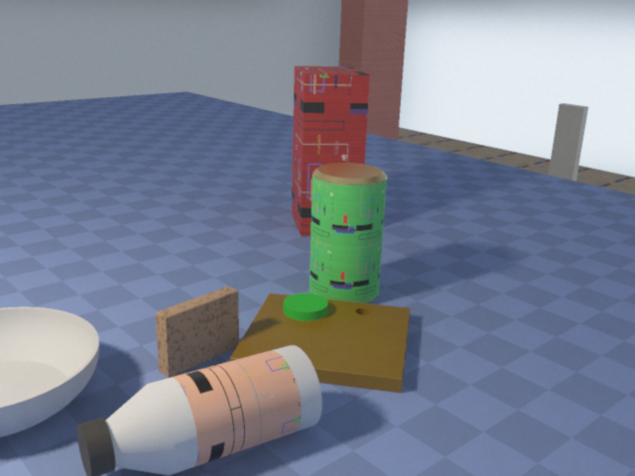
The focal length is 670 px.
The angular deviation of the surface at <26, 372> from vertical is 90 degrees.
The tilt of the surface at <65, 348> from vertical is 42 degrees.
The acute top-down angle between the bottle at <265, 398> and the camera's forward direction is 58 degrees.
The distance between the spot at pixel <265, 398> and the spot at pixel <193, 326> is 11.9 centimeters.
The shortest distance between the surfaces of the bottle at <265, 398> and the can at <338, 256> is 15.4 centimeters.
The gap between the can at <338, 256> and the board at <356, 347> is 0.5 centimeters.
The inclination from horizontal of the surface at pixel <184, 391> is 16 degrees.
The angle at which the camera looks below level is 20 degrees.
